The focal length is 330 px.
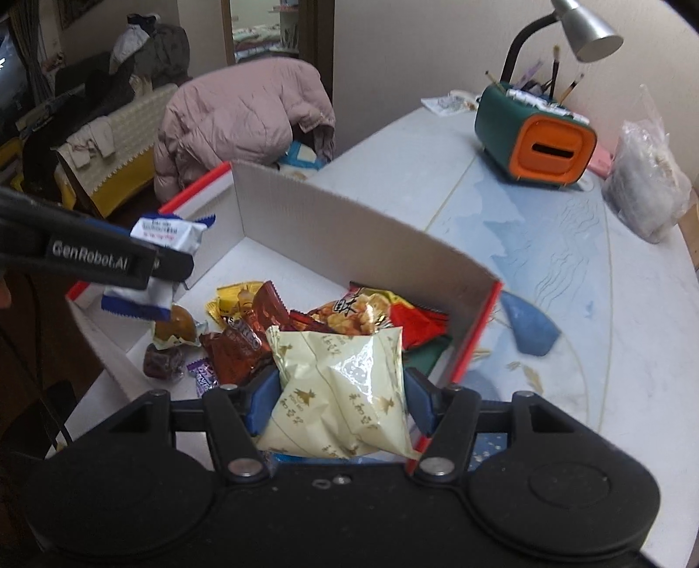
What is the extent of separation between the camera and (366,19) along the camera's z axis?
78.2 cm

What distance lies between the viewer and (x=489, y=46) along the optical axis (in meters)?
0.657

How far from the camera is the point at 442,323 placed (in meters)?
0.267

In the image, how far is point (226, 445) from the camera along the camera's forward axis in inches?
2.47

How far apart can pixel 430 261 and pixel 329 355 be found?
0.152 m

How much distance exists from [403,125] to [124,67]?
1.668m

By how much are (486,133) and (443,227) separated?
0.242 meters

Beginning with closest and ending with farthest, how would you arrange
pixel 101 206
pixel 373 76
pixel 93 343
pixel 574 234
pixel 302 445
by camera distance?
pixel 302 445 → pixel 93 343 → pixel 574 234 → pixel 373 76 → pixel 101 206

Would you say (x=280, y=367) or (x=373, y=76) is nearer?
(x=280, y=367)

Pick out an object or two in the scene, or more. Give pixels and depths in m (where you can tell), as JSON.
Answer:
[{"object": "pale yellow snack bag", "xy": [341, 393], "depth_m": 0.120}, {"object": "desk lamp", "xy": [581, 31]}, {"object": "clear plastic bag", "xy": [646, 184]}]

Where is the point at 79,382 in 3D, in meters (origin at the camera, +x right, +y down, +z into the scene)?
(-0.959, 0.308, 0.863)

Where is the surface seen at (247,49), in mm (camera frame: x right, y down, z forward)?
(-959, -2471, 2429)

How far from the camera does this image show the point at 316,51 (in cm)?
206.1

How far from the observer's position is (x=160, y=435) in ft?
0.210

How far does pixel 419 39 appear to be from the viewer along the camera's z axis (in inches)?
29.88

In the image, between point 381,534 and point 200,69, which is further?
point 200,69

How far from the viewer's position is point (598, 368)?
0.288 metres

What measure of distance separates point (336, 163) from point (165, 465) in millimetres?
495
